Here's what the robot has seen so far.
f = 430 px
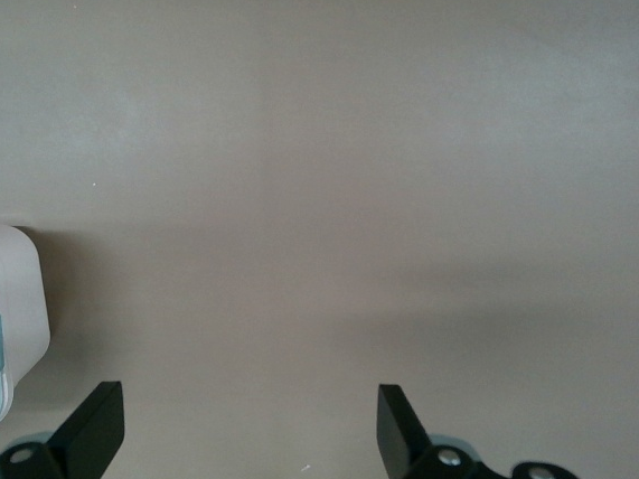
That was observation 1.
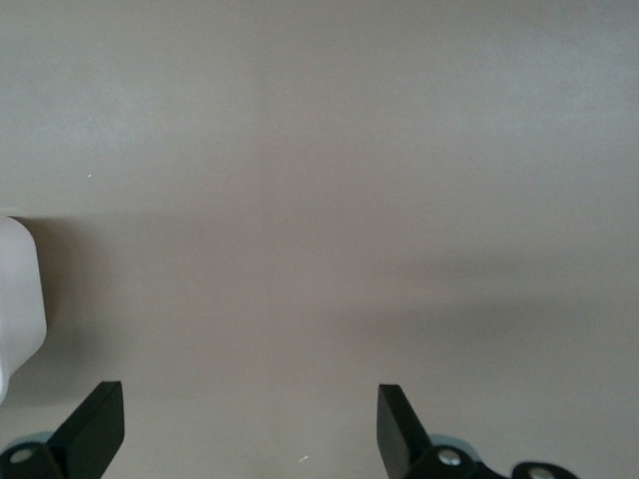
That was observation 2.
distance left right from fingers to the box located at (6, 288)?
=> Maybe 29.2 cm left.
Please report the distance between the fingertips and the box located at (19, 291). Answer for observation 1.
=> Around 44.7 cm to the box located at (19, 291).
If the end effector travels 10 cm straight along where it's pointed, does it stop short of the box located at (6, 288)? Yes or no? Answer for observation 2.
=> Yes.
